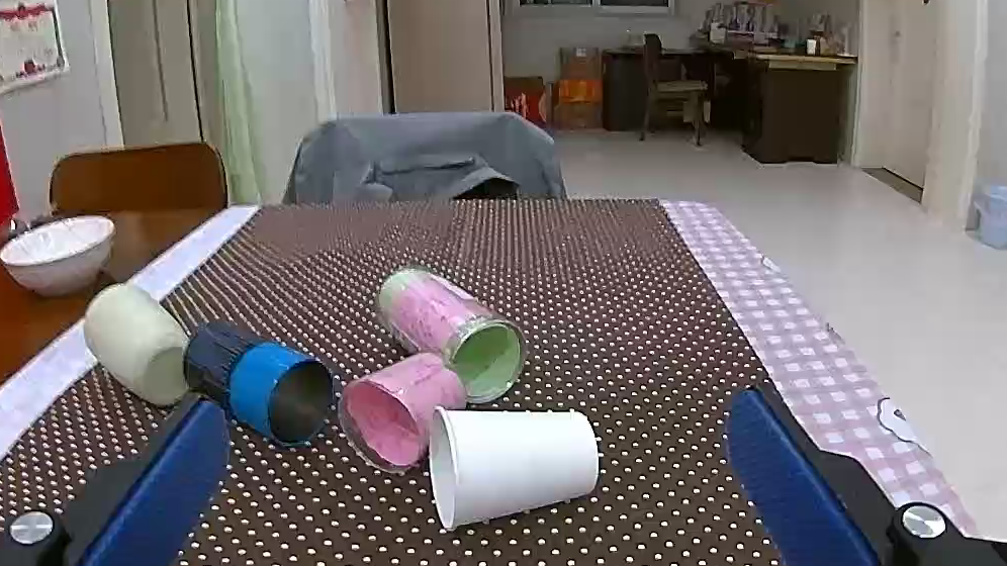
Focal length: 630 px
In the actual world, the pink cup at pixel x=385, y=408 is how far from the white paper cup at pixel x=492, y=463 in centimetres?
9.8 cm
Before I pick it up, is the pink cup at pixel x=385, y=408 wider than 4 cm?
Yep
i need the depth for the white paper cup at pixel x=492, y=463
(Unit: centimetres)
31.4 cm
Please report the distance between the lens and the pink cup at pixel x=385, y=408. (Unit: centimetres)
38.6 cm
